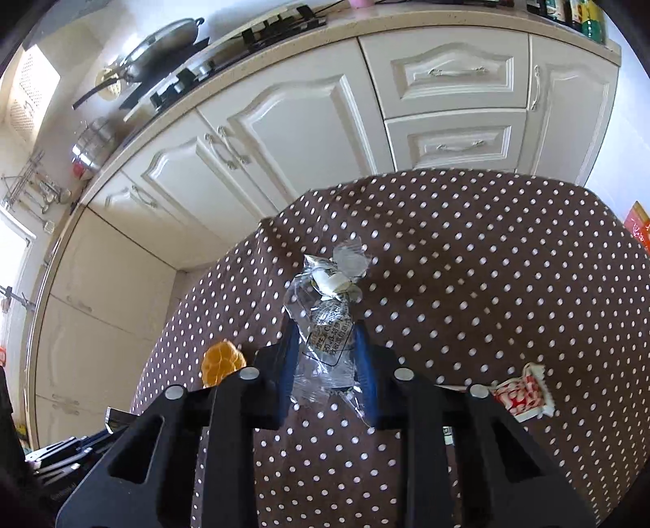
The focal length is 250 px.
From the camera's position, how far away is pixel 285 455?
4.71 inches

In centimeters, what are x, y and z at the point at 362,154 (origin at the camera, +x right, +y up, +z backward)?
(9.9, 29.2, -61.8)

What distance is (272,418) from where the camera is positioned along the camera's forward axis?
6.3 cm

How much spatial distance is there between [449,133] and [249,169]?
0.560 m

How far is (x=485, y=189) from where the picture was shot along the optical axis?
156mm

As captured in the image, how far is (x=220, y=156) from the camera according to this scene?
0.619 metres

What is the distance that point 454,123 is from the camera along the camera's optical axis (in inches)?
19.41

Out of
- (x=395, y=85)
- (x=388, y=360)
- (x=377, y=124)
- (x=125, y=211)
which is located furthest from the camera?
(x=125, y=211)

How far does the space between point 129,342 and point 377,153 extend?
1285 millimetres

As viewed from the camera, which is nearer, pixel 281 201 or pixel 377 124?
pixel 377 124

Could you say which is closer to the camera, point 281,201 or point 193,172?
point 193,172

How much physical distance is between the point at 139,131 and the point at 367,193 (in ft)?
2.628

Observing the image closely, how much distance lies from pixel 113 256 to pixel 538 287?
135.4 cm

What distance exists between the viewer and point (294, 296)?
0.136 metres

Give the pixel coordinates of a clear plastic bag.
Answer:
(325,309)

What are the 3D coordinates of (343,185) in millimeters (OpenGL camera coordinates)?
(16, 65, -202)

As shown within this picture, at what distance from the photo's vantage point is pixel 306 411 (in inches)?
5.16

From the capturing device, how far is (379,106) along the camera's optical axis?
48.6cm
